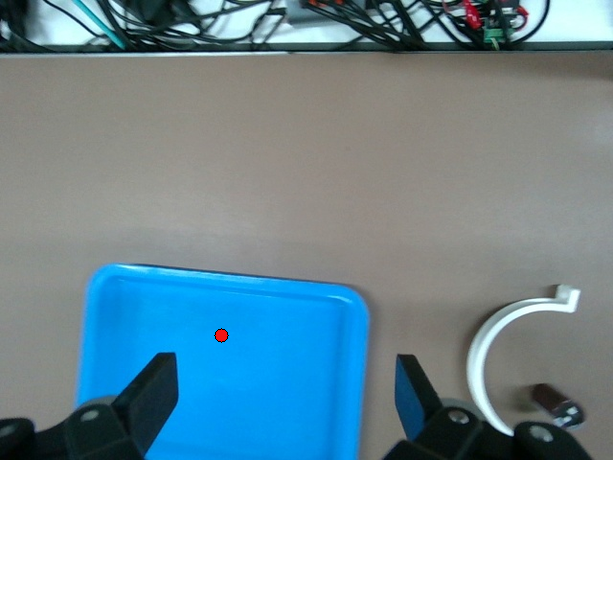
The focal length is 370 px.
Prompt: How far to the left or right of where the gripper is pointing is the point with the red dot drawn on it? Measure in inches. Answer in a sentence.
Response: The side offset from the fingertips to the point with the red dot drawn on it works out to 3.8 inches left.

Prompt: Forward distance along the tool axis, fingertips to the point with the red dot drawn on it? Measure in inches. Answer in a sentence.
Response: The point with the red dot drawn on it lies ahead of the gripper tips, along the gripper axis, by 10.9 inches.

